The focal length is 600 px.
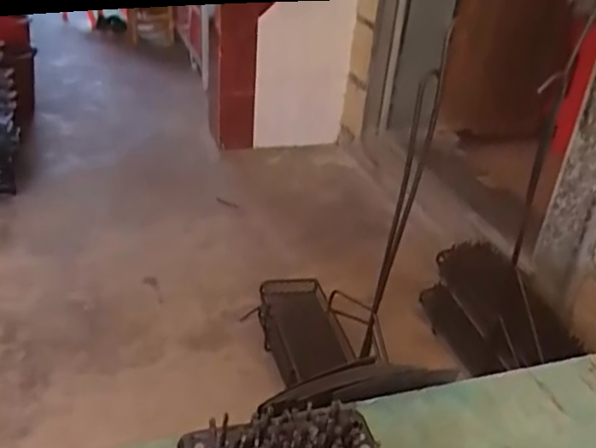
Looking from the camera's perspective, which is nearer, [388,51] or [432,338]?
[432,338]

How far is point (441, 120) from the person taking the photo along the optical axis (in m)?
2.542

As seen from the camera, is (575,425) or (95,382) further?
(95,382)

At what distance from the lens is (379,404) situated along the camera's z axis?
0.613 m

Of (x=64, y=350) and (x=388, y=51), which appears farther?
(x=388, y=51)

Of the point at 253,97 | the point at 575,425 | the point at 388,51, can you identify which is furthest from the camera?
the point at 253,97

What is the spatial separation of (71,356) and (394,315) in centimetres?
84.9

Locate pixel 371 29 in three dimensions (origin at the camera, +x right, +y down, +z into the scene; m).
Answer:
(0.307, -0.807, 2.504)

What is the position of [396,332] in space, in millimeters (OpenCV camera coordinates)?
(266, 291, 1624)

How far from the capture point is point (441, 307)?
1592mm

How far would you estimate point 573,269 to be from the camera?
1435 mm

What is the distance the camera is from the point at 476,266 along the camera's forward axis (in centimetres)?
154.3

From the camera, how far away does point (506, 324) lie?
4.549 ft

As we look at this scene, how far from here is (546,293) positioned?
1494 mm

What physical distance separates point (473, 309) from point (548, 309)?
18.9 centimetres

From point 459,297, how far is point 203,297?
2.176ft

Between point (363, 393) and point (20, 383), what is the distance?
102.5cm

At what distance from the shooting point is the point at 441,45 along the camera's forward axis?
2.442 m

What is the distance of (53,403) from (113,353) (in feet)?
0.594

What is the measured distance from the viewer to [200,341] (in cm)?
151.4

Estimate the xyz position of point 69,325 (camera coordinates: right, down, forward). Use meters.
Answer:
(-0.575, 0.255, 1.516)

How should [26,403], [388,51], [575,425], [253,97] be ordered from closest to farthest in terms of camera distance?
[575,425] → [26,403] → [388,51] → [253,97]

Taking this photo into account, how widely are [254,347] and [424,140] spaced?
2.260ft
